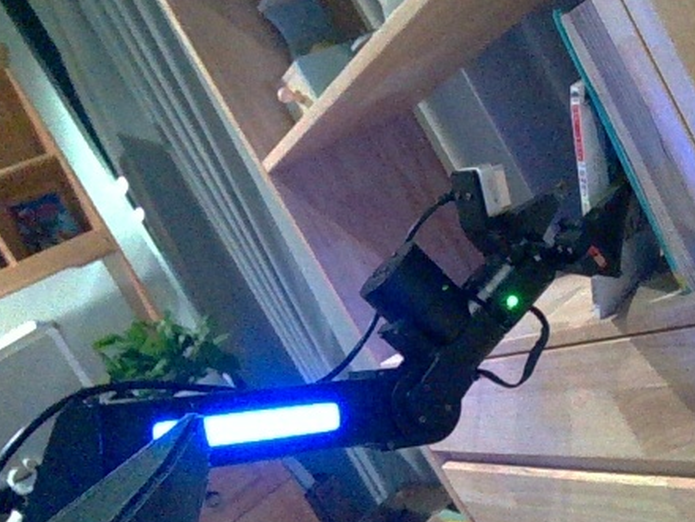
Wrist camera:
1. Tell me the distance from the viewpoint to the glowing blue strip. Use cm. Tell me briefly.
It's 40.5 cm away.
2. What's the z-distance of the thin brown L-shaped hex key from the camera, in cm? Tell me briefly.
I don't see a thin brown L-shaped hex key.
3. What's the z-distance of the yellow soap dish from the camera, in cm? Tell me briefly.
There isn't a yellow soap dish in this view.
